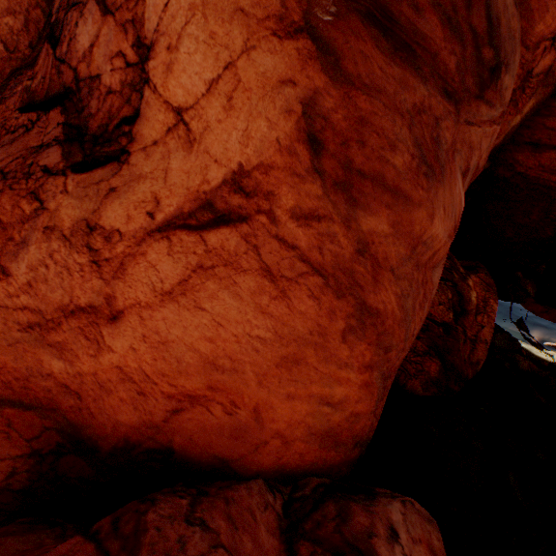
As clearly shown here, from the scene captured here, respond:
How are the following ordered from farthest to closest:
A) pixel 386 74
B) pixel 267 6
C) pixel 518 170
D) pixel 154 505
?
pixel 518 170 → pixel 386 74 → pixel 267 6 → pixel 154 505

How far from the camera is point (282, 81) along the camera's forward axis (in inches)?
257

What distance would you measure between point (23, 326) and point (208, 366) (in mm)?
4213

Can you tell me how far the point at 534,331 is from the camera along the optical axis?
4511cm

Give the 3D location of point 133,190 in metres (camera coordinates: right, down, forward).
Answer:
(-3.24, -1.99, 7.09)

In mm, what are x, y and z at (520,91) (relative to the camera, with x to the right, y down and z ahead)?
(10675, -8184, 13267)

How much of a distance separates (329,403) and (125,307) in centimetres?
516

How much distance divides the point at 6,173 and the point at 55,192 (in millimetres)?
1809

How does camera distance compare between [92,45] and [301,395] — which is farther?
[92,45]

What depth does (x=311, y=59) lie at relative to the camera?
257 inches

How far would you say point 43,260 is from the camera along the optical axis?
22.7 ft

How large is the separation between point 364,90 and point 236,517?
9.22 m

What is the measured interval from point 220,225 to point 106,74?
4.87m

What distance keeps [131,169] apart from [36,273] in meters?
3.08

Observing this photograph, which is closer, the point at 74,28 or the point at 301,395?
the point at 301,395

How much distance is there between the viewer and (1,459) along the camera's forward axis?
7.33m

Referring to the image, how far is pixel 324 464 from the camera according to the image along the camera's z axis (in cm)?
812

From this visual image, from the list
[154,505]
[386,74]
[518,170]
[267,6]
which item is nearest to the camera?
[154,505]

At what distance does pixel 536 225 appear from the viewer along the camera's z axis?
1531 cm

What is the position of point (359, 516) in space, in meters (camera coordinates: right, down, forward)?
(1.77, 5.17, 6.65)

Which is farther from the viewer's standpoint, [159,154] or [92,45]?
[92,45]

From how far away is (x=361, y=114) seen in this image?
670 centimetres

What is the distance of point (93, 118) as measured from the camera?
7913 mm
